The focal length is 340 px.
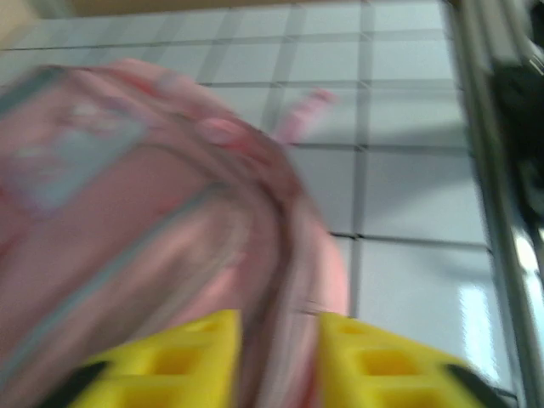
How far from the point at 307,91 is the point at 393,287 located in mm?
242

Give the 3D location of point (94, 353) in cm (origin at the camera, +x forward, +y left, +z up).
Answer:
(18.1, 9.6, -8.0)

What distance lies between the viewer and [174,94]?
329mm

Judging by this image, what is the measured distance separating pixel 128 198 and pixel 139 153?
44 millimetres

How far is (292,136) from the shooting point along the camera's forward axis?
349 millimetres

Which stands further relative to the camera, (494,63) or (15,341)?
(494,63)

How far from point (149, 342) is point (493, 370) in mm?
228

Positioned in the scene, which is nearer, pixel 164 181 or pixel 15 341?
pixel 15 341

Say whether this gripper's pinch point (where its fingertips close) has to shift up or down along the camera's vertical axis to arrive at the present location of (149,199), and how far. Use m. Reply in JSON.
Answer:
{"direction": "up", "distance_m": 0.039}

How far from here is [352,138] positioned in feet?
1.099

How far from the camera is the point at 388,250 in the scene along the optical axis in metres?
0.263

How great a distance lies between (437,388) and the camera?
5.8 cm

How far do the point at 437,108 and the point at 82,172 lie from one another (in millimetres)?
336

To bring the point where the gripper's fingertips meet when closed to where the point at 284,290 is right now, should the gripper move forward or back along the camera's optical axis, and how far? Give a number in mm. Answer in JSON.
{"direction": "forward", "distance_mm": 107}

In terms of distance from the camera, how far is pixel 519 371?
205 millimetres

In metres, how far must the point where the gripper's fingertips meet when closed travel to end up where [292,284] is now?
0.109

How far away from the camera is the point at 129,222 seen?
228 mm

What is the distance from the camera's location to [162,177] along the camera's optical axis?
24.9 cm

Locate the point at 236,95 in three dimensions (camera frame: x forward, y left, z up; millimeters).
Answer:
(401, 40, 132)

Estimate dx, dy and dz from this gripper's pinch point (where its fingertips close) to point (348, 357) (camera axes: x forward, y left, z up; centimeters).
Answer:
(-2.7, -1.4, 0.4)

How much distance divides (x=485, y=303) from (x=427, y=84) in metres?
0.240

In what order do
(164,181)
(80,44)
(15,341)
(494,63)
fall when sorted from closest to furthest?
(15,341)
(164,181)
(494,63)
(80,44)

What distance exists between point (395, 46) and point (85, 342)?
1.432 feet

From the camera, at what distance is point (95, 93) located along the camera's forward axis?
31.3cm

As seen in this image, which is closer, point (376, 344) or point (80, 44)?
point (376, 344)

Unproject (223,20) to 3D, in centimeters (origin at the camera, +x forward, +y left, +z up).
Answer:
(51.2, 7.3, 28.4)

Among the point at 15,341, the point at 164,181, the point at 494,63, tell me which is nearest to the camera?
the point at 15,341
